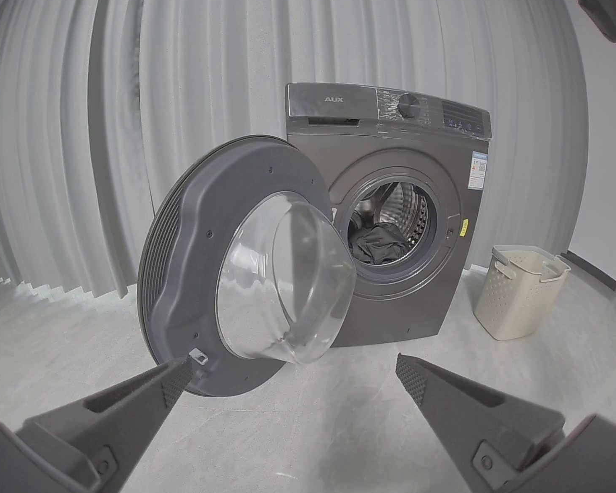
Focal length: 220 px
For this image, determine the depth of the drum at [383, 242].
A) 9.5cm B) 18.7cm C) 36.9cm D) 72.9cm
D)
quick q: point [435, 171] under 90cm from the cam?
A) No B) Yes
B)
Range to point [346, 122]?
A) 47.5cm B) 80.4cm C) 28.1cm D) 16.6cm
A)
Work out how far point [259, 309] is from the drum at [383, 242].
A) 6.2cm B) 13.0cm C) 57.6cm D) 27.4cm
C)
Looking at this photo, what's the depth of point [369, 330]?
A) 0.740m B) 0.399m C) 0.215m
A)
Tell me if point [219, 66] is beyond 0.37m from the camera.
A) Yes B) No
A)
